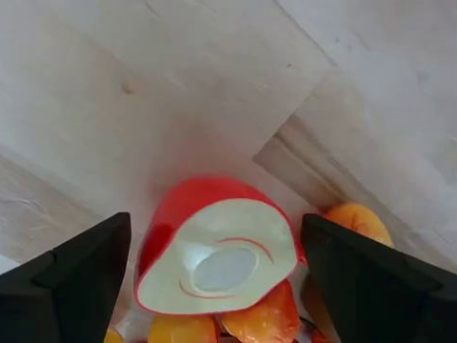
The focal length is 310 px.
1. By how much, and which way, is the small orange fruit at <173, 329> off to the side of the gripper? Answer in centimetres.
Probably 1.7 cm to the left.
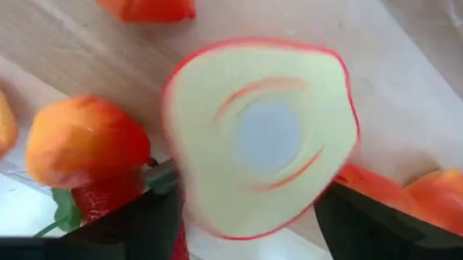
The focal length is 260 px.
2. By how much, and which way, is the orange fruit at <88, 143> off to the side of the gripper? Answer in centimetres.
Probably 5.2 cm to the left.
